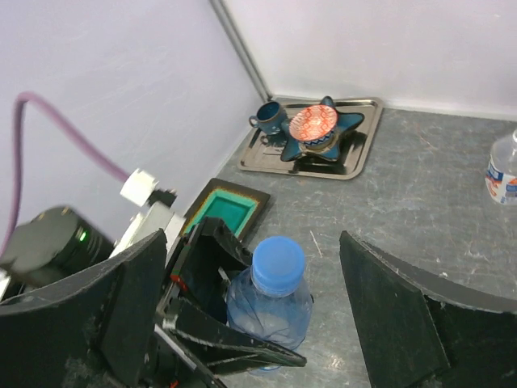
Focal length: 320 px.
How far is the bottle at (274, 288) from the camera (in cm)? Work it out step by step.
Actual size ≈ 6.3 cm
Endpoints: (237, 276), (312, 301)
Apparent size = √((312 − 237)² + (301 − 276)²) = 79 px
Distance = focal length × actual size / apparent size = 320 × 6.3 / 79 = 25.5 cm
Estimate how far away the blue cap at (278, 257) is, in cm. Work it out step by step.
Actual size ≈ 3.8 cm
Endpoints: (278, 236), (278, 296)
Apparent size = 296 − 236 = 60 px
Distance = focal length × actual size / apparent size = 320 × 3.8 / 60 = 20.3 cm
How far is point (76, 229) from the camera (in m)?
0.232
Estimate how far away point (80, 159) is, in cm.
68.9
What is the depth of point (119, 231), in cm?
80.3
